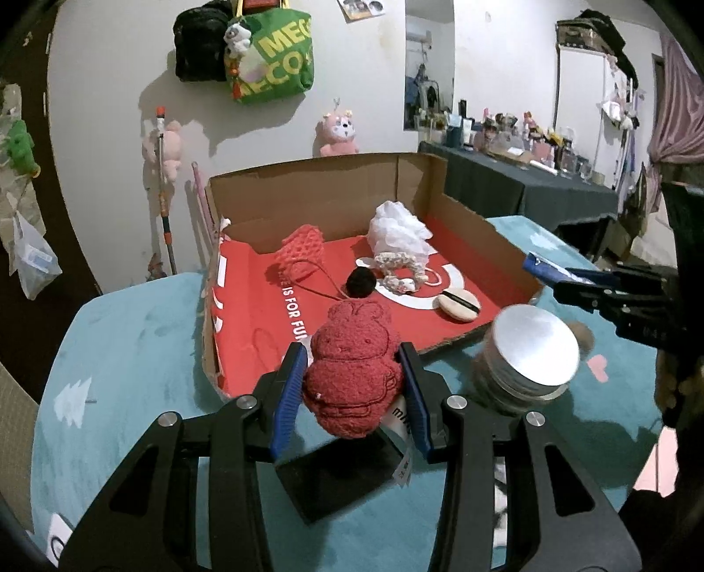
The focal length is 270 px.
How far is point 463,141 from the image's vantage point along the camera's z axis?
110.5 centimetres

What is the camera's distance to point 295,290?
0.341 metres

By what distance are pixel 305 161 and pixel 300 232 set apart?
0.336 ft

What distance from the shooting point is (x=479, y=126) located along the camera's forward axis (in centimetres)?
108.0

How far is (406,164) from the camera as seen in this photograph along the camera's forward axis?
0.398 meters

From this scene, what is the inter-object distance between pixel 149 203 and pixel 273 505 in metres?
1.270

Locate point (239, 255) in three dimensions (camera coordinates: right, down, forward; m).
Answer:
(-0.152, -0.036, 0.353)

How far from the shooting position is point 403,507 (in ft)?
0.478

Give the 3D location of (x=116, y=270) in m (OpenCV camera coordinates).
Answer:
(-1.218, -0.054, 1.032)

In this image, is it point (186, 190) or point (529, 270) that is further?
point (186, 190)

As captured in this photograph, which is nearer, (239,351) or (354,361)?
(354,361)

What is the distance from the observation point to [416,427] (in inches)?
3.02

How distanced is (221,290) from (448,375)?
0.846ft

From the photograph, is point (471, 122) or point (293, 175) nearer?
point (293, 175)

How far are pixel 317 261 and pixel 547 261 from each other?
27.4cm

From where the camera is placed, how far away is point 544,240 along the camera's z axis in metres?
0.469

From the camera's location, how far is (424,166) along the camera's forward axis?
40.9cm

